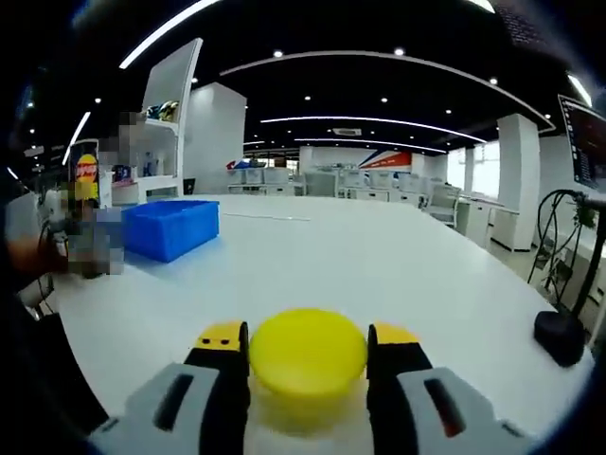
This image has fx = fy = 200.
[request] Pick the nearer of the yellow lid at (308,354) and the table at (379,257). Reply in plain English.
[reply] Between the table at (379,257) and the yellow lid at (308,354), the nearer to the camera turns out to be the yellow lid.
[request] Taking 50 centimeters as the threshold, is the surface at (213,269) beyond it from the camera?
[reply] no
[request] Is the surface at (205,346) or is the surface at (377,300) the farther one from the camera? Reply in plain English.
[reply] In terms of distance to the camera, between the surface at (205,346) and the surface at (377,300) the larger belongs to the surface at (377,300).
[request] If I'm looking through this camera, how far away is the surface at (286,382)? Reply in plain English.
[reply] Seen from the camera, the surface at (286,382) lies at a depth of 6.5 centimeters.
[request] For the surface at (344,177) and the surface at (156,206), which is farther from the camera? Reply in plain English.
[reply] Comparing the surface at (156,206) and the surface at (344,177), the more distant object is the surface at (344,177).
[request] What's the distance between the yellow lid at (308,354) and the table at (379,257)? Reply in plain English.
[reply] distance from the yellow lid at (308,354) to the table at (379,257) is roughly 26.4 centimeters
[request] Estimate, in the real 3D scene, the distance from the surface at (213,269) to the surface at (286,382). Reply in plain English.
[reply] Taking depth into account, the surface at (213,269) and the surface at (286,382) are 22.9 centimeters apart.
